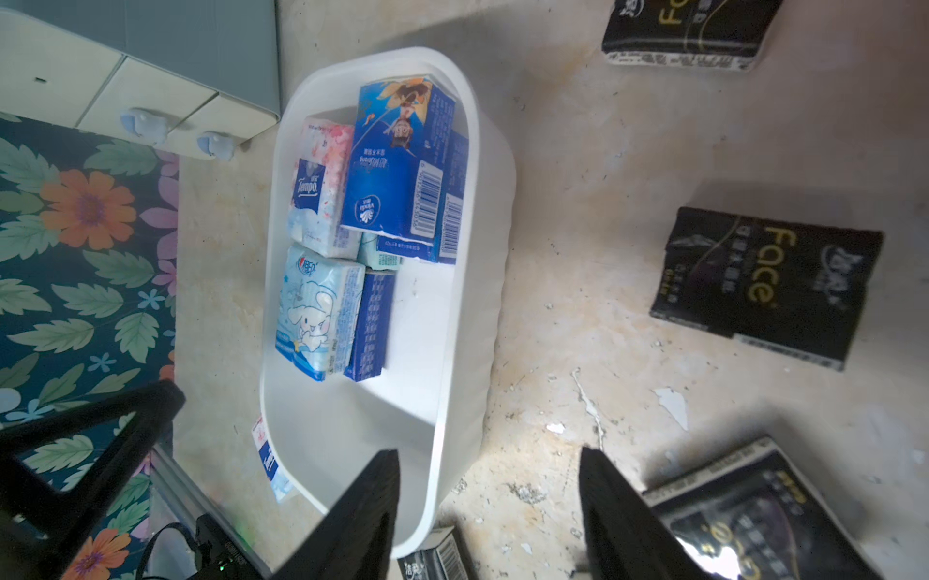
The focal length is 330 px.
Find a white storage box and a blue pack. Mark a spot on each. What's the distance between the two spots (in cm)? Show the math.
White storage box: pixel (414, 409), depth: about 23.7 cm
Blue pack: pixel (404, 109), depth: about 15.8 cm
Gap in the image plane: about 16.5 cm
Depth gap = 23.7 - 15.8 = 7.9 cm
Straight-line distance = sqrt(gap in the image plane^2 + depth gap^2) = sqrt(16.5^2 + 7.9^2) = 18.3 cm
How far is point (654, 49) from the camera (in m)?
0.140
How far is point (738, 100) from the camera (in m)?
0.141
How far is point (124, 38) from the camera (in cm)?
22.6
